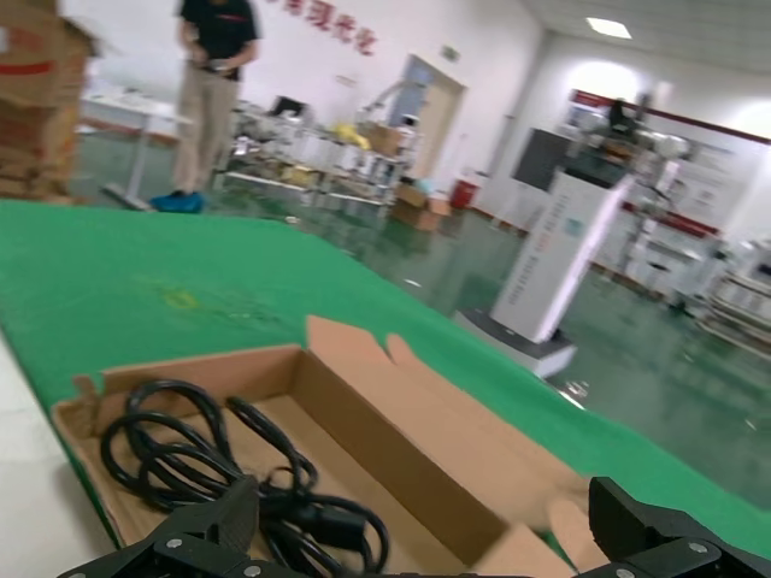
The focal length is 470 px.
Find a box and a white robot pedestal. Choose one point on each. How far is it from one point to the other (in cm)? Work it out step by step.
Box: pixel (416, 210), depth ≈ 564.5 cm
White robot pedestal: pixel (521, 325), depth ≈ 247.3 cm
Gap across the image ≈ 120.9 cm
Depth gap = 564.5 - 247.3 = 317.2 cm
Total distance = √(gap across the image² + depth gap²) = √(120.9² + 317.2²) = 339.5 cm
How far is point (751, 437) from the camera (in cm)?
308.0
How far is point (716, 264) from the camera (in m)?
5.57
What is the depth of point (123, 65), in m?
3.96
